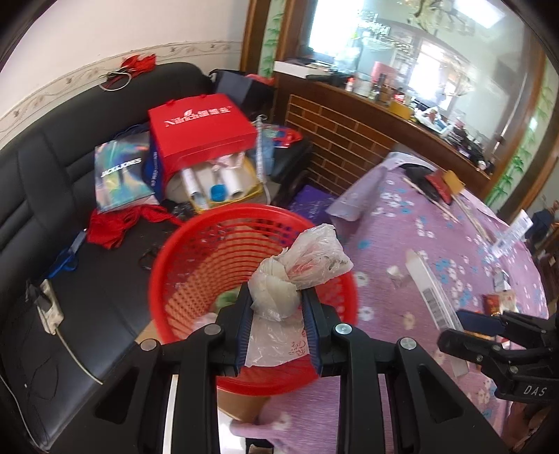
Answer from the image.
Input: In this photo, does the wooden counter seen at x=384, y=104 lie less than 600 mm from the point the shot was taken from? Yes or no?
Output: no
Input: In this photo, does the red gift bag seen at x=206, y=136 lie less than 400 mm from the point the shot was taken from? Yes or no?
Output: no
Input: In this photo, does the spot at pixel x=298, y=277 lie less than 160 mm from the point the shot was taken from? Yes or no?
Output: yes
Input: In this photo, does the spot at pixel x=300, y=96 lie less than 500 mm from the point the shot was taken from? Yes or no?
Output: no
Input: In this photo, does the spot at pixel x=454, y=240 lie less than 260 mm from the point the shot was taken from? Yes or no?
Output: no
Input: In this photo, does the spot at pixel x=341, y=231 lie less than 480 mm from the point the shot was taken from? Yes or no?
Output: no
